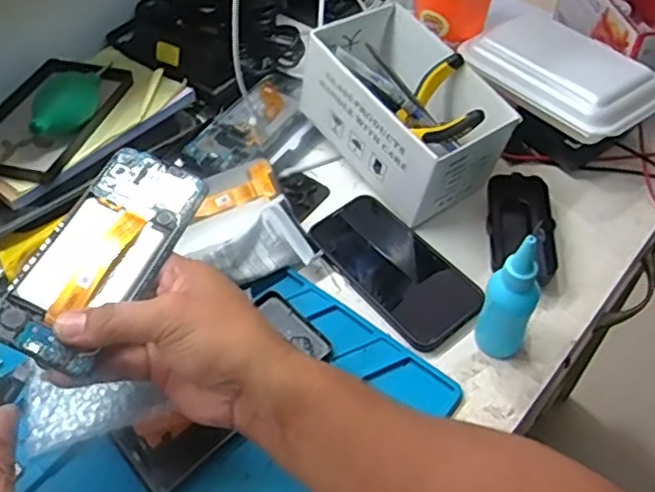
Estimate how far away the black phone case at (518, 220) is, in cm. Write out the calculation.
Edge pixels: (535, 175), (542, 286)
Actual size ≈ 9.5 cm
Apparent size = √((542 − 535)² + (286 − 175)²) = 111 px
Focal length ≈ 640 px
Depth = focal length × actual size ÷ apparent size = 640 × 9.5 ÷ 111 = 54.8 cm
